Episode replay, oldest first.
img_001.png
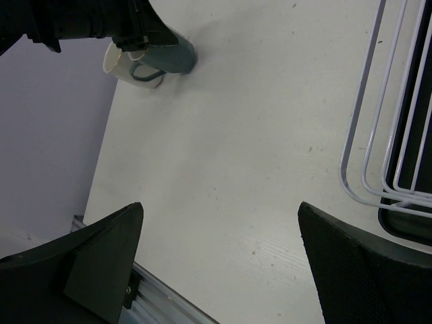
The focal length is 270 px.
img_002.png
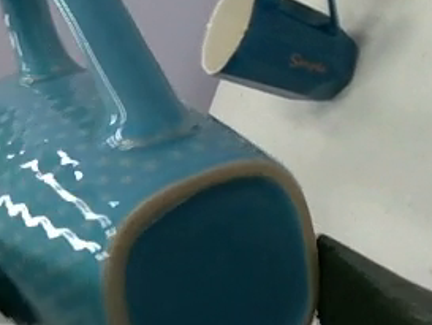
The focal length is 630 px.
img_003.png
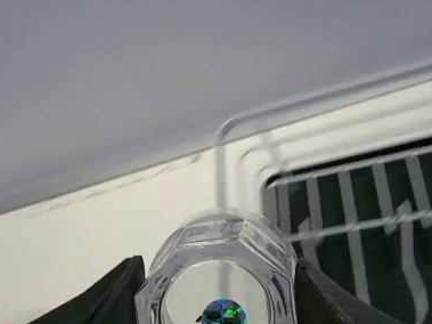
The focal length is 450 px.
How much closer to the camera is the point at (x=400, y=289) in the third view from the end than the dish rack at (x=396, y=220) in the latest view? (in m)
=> 0.342 meters
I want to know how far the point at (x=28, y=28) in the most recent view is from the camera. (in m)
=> 0.431 meters
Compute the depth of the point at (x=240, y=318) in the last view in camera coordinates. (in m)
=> 0.127 meters
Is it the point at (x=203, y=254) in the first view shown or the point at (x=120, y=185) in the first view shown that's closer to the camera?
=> the point at (x=203, y=254) in the first view shown
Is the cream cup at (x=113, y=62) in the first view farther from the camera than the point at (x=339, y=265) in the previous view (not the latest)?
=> yes
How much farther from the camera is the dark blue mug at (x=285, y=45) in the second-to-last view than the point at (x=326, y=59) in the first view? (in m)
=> 0.145 meters
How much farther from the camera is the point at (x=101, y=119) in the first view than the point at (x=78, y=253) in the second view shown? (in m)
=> 0.699 meters
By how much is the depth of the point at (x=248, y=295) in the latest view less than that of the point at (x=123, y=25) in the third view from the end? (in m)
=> 0.257 meters
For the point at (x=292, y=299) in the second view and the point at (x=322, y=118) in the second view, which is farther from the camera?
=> the point at (x=322, y=118) in the second view
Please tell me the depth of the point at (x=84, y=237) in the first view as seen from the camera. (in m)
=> 0.091 meters
